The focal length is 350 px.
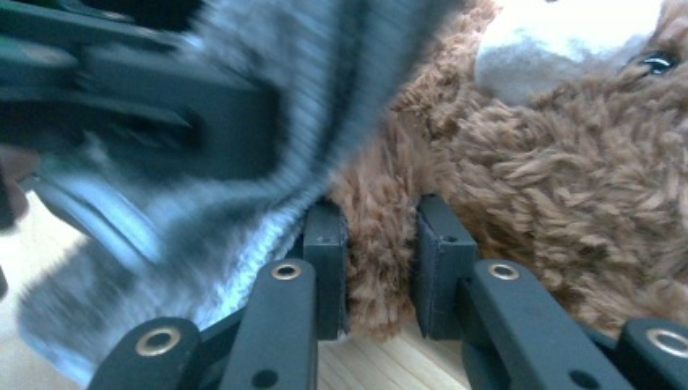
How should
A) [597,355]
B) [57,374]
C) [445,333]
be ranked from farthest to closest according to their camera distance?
1. [57,374]
2. [445,333]
3. [597,355]

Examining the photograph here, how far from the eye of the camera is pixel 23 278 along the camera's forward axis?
0.269 m

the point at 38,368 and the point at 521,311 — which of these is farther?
the point at 38,368

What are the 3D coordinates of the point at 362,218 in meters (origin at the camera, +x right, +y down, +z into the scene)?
(0.005, 0.006, 0.086)

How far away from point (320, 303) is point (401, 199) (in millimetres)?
32

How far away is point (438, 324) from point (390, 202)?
30 millimetres

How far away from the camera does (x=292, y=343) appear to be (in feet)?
0.166

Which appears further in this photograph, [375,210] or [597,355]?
[375,210]

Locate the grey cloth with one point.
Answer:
(244, 202)

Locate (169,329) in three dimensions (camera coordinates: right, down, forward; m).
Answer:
(-0.028, 0.022, 0.057)

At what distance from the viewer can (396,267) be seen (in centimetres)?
8.6

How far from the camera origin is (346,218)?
8.6 centimetres

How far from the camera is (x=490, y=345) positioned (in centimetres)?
6.3

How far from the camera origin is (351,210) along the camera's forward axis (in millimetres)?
88

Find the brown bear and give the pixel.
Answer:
(550,163)

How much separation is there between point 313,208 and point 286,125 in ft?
0.072

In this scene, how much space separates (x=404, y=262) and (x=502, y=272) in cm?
2.3

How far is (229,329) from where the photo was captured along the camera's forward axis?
0.063 metres

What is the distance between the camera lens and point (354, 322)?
3.36 inches
